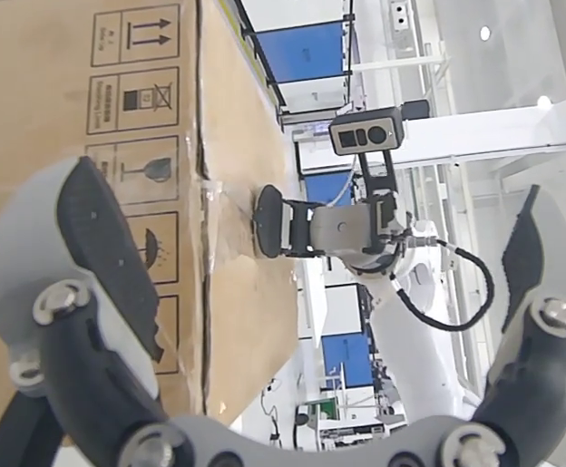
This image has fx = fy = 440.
### What's the camera's distance to pixel (534, 329)? Give it in mm. Number only.
78

### Along the viewing direction, how far away is pixel (70, 416)? Give it in mm. Number only.
72

### So how far away from us is pixel (365, 23) in this picture? Give it in mm. Number only.
6063

### How much distance lies between pixel (534, 329) and pixel (518, 11), point to point? Give it in mm. Number only.
6729

### Which would the camera see as farther away: pixel (151, 19) or pixel (63, 316)?
pixel (151, 19)

### distance from camera to pixel (518, 11)? Give it in mm. Number only.
5228

### Find the depth of pixel (471, 92). Give it in mm. Number only.
6218

### What's the spatial distance between pixel (471, 92) and pixel (63, 316)? Give it in mm. Number only.
7132

